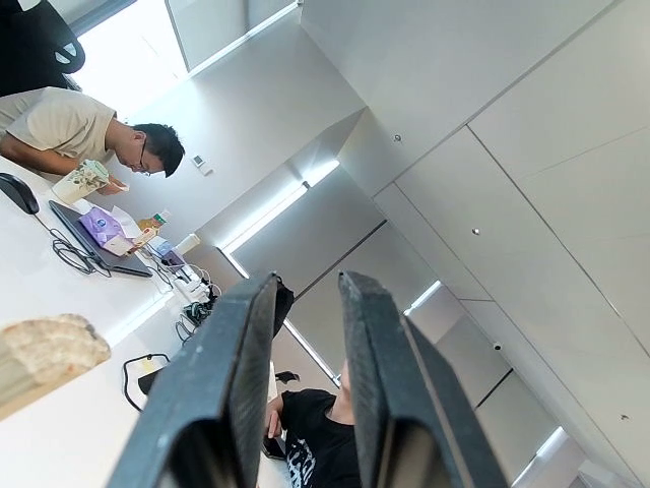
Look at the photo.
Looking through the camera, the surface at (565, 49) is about 1379 mm away.
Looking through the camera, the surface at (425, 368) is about 61 mm away.
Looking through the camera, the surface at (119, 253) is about 920 mm away.
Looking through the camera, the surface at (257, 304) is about 77 mm away.
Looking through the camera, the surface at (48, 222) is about 727 mm away.
